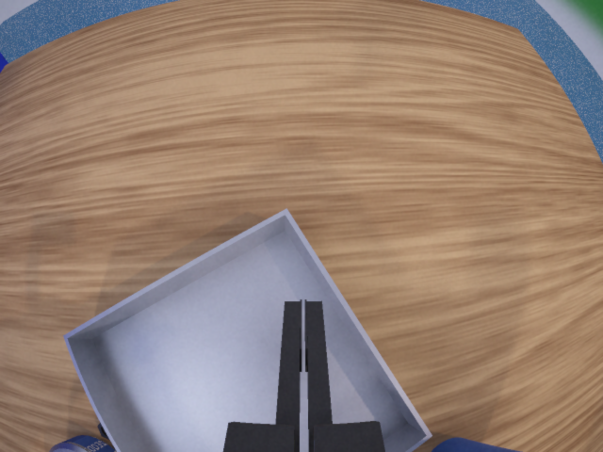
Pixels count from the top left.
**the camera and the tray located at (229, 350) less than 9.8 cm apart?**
No

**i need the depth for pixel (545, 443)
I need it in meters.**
It's 0.167 m away.

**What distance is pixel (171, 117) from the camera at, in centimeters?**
Around 26.6 cm.

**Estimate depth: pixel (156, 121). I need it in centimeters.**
Around 26.4 cm.

